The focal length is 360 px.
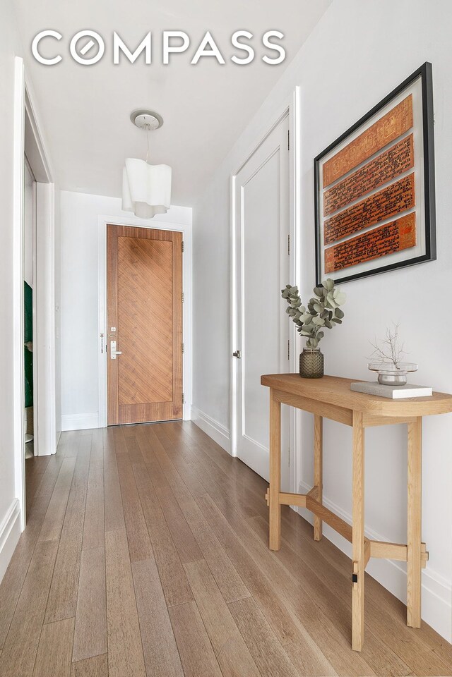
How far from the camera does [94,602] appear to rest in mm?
1366

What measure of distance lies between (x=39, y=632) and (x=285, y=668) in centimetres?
82

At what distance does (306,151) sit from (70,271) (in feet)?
9.54

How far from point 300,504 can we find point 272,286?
1.35 metres

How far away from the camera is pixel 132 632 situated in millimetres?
1225

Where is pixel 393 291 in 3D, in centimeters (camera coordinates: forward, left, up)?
(142, -65, 18)

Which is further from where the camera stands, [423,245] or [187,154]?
[187,154]

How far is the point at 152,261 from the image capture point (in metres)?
4.23

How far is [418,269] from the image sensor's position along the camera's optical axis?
130cm

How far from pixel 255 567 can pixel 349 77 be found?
7.30 feet

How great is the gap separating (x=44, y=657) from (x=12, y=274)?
159 cm

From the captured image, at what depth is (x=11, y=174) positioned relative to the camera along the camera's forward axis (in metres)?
1.80

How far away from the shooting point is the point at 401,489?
4.56ft

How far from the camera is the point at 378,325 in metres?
1.50

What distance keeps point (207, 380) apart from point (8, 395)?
2.24m

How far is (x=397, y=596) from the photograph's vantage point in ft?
4.53

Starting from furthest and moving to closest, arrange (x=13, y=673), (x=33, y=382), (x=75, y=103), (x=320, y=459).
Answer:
(x=33, y=382) → (x=75, y=103) → (x=320, y=459) → (x=13, y=673)

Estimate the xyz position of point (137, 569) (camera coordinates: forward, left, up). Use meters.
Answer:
(1.56, 0.38, -1.00)

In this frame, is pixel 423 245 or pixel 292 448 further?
pixel 292 448

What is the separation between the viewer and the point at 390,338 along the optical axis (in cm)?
144

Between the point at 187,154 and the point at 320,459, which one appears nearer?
the point at 320,459

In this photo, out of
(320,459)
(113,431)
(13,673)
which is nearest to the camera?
(13,673)

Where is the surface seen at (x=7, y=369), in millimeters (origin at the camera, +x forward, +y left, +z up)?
(1748, 1052, -148)
